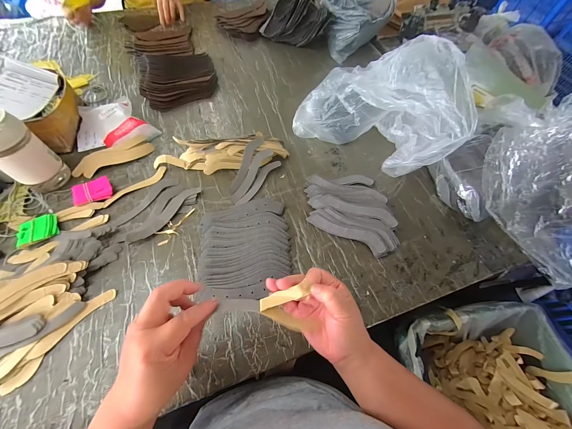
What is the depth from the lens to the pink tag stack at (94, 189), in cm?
50.4
